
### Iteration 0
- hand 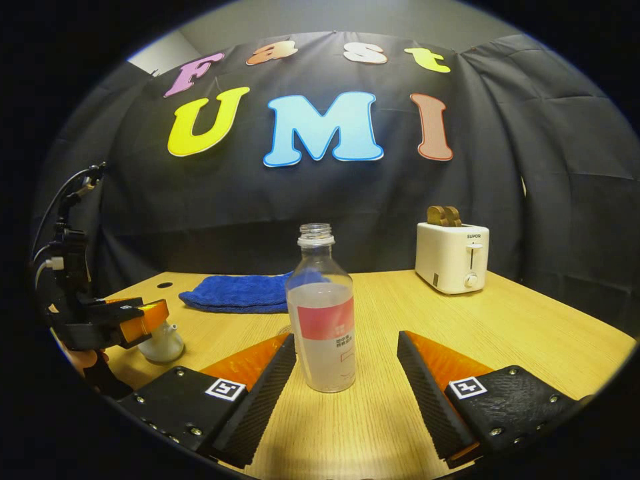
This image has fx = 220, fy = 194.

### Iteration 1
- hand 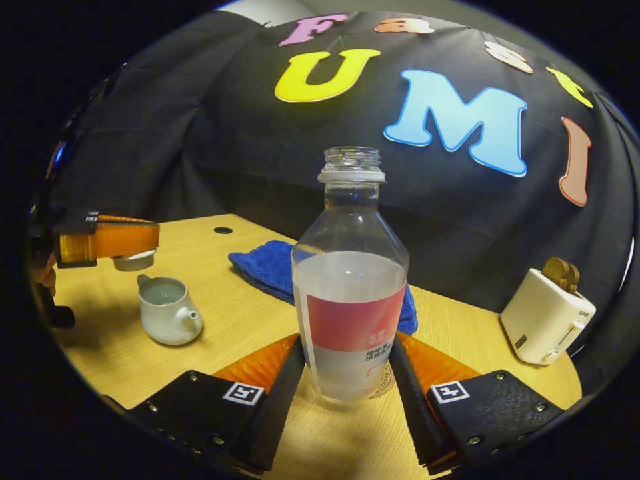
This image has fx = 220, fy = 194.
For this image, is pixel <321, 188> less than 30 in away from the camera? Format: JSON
{"value": true}
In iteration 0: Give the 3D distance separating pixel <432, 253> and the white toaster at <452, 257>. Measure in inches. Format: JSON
{"value_in": 2.9}
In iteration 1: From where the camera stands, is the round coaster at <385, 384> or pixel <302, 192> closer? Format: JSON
{"value": "round coaster at <385, 384>"}
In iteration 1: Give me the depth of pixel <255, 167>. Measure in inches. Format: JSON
{"value_in": 24.9}
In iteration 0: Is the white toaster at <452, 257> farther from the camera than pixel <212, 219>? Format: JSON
{"value": false}
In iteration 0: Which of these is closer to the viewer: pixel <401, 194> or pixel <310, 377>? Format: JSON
{"value": "pixel <310, 377>"}
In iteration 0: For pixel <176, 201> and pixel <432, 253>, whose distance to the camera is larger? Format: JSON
{"value": "pixel <176, 201>"}
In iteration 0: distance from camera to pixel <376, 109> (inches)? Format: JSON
{"value_in": 21.7}
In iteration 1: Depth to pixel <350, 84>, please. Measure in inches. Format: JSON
{"value_in": 17.2}
